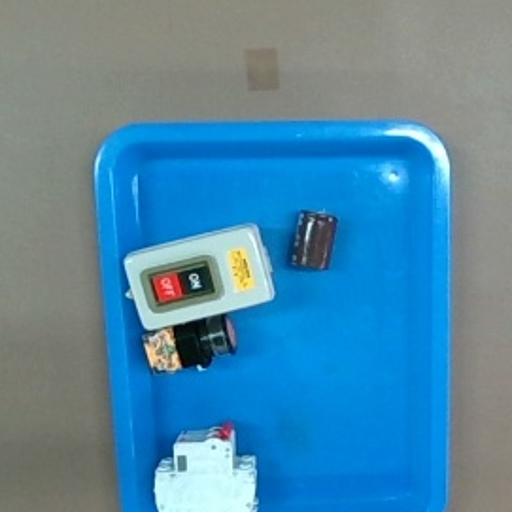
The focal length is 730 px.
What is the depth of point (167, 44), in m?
0.543
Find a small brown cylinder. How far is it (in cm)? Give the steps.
Pixel: (316, 229)
Edge pixels: (309, 267), (318, 213)
Span in the image = √((318 - 309)² + (267 - 213)²) = 55 px
Real span ≈ 4.1 cm
Depth = focal length · real span / span in the image = 730 · 4.1 / 55 = 54.4 cm
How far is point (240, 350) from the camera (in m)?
0.594
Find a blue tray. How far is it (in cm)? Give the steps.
Pixel: (333, 390)
Edge pixels: (108, 336), (448, 331)
Span in the image = √((448 - 108)² + (336 - 331)²) = 340 px
Real span ≈ 26.1 cm
Depth = focal length · real span / span in the image = 730 · 26.1 / 340 = 56.0 cm
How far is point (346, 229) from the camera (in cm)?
58.0
